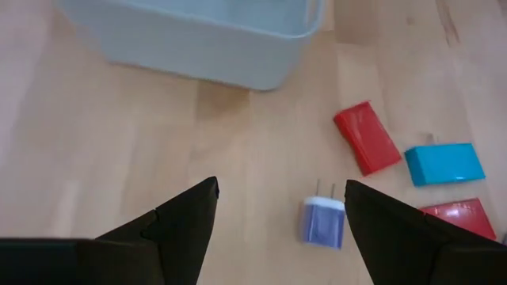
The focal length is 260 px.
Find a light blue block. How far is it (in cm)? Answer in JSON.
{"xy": [442, 163], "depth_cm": 23.0}
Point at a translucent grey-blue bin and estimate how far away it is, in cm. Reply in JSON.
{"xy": [231, 42], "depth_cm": 18.1}
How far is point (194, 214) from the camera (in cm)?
7.9
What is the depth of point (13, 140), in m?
0.20
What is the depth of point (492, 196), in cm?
24.6
